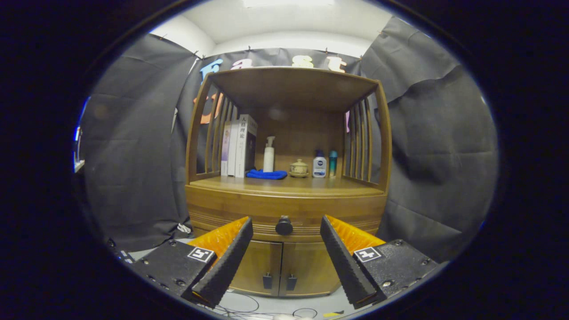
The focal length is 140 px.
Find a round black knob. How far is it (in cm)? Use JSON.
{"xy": [283, 228], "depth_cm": 26.5}
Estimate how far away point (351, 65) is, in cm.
99.6
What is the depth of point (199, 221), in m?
0.299
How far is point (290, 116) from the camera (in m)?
0.660
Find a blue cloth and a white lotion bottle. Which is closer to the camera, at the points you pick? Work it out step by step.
Blue cloth: at (273, 176), depth ≈ 51.7 cm
White lotion bottle: at (269, 150), depth ≈ 61.9 cm
Depths: 51.7 < 61.9
Answer: blue cloth
